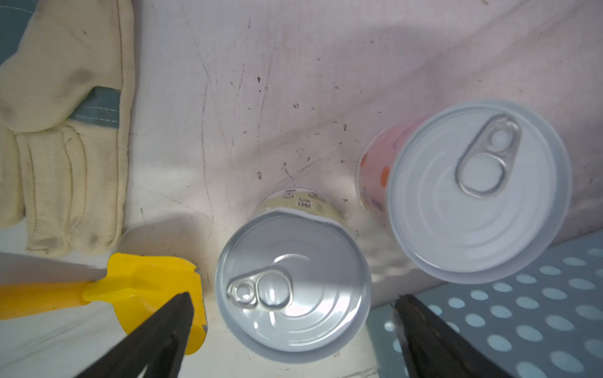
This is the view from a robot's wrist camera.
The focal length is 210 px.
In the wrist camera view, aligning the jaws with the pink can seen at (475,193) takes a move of 0.078 metres right and 0.044 metres up.
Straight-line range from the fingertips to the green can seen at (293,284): 0.009 metres.
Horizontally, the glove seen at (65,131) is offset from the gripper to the left.
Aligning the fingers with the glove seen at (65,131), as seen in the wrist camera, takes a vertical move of 0.054 metres up.
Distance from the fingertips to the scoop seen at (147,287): 0.139 metres.
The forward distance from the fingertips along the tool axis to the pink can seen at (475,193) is 0.018 metres.
